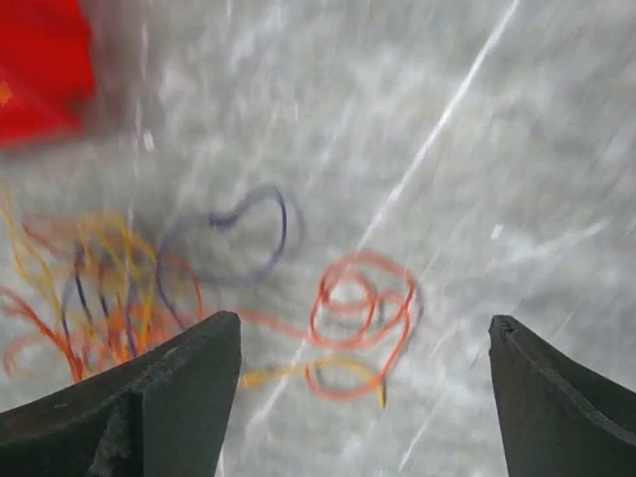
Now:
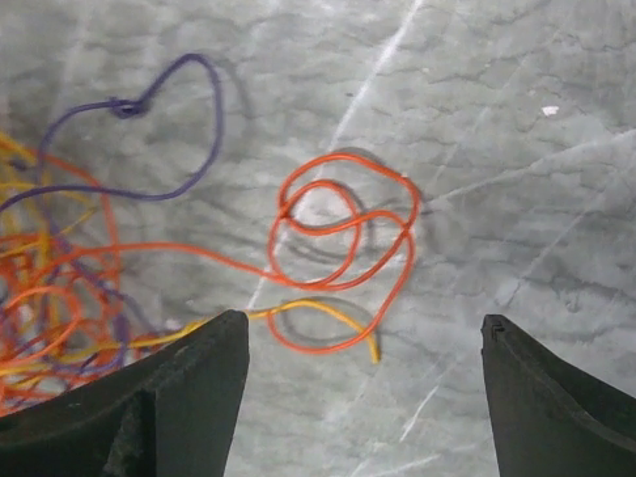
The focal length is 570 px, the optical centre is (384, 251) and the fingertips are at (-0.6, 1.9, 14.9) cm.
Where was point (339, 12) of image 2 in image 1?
[365, 168]
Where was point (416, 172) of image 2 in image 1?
[412, 269]
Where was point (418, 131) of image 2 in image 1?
[413, 243]
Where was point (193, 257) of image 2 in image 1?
[254, 327]
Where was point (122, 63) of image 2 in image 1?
[219, 193]
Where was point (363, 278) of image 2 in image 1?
[374, 342]
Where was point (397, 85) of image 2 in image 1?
[400, 214]
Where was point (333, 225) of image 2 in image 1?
[356, 304]
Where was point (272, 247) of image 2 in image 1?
[313, 319]
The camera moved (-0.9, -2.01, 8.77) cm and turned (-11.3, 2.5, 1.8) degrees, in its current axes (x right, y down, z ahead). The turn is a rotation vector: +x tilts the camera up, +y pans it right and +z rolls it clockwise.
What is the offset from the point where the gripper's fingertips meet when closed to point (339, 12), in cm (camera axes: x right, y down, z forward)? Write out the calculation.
In image 1: (365, 168)
Lens distortion: small
Corrected for the turn = (365, 168) rotated by (11.3, -2.5, -1.8) degrees = (334, 49)
Shift in y = 49 - 12 = 37 px
Pixels from centre = 49 - 251 = -202 px
Depth = (focal length * move down - pixels from centre * move ahead) / shift = (570 * (-2.01) - (-202) * 8.77) / 37 = (-1145.7 - (-1771.54)) / 37 = 625.84 / 37 = 16.9 cm
Right of the camera = (x - centre x) * depth / focal length = (339 - 384) * 16.9 / 570 = -1.3 cm
Down from the camera = (y - centre y) * depth / focal length = (12 - 251) * 16.9 / 570 = -7.1 cm
From the fingertips = (right, down, depth) - fingertips = (-1.3, -7.1, 16.9) - (-0.6, 1.9, 14.9) = (-0.7, -9.0, 2.0) cm
Between the fingers? no
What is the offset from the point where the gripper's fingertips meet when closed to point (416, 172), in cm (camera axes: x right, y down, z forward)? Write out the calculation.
In image 1: (412, 269)
Lens distortion: small
Corrected for the turn = (412, 269) rotated by (11.3, -2.5, -1.8) degrees = (386, 155)
Shift in x = 386 - 416 = -30 px
Pixels from centre = 386 - 384 = 2 px
Depth = (focal length * move right - pixels from centre * move ahead) / shift = (570 * (-0.9) - 2 * 8.77) / (-30) = (-513 - 17.54) / (-30) = -530.54 / (-30) = 17.7 cm
Right of the camera = (x - centre x) * depth / focal length = (416 - 384) * 17.7 / 570 = 1.0 cm
Down from the camera = (y - centre y) * depth / focal length = (172 - 251) * 17.7 / 570 = -2.5 cm
From the fingertips = (right, down, depth) - fingertips = (1.0, -2.5, 17.7) - (-0.6, 1.9, 14.9) = (1.6, -4.4, 2.8) cm
Between the fingers? no
